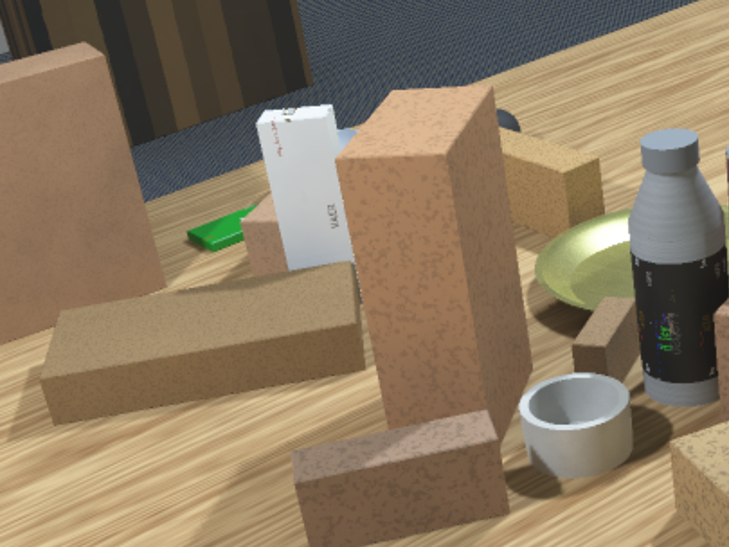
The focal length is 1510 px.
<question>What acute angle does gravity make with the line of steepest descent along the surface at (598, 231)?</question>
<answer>54 deg</answer>
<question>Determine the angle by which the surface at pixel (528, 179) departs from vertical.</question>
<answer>0 deg</answer>
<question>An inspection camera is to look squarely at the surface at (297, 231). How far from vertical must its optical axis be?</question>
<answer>90 deg</answer>
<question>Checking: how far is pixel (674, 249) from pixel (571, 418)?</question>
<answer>111 mm</answer>
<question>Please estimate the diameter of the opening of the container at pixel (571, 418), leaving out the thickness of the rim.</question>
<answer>49 mm</answer>
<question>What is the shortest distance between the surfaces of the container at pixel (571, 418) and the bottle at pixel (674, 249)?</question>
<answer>31 mm</answer>
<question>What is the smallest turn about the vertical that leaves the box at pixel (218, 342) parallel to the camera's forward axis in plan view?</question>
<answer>88 deg</answer>
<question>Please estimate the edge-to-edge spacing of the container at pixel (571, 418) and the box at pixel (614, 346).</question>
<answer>20 mm</answer>
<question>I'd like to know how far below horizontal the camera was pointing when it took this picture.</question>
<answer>24 deg</answer>
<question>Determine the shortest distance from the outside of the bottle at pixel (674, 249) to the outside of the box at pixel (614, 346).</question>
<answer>12 mm</answer>
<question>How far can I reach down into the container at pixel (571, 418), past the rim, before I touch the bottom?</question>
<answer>27 mm</answer>
